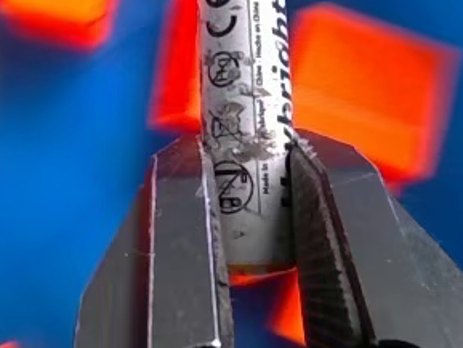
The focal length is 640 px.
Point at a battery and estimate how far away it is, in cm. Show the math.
Position in the image: (244, 16)
Opposite edges: (203, 114), (292, 110)
Span in the image = √((292 - 203)² + (114 - 110)²) = 89 px
Actual span ≈ 1.4 cm
Depth = focal length · actual span / span in the image = 640 · 1.4 / 89 = 10.1 cm
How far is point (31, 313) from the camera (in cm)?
12.7
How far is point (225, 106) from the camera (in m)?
0.098
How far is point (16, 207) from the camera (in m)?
0.132
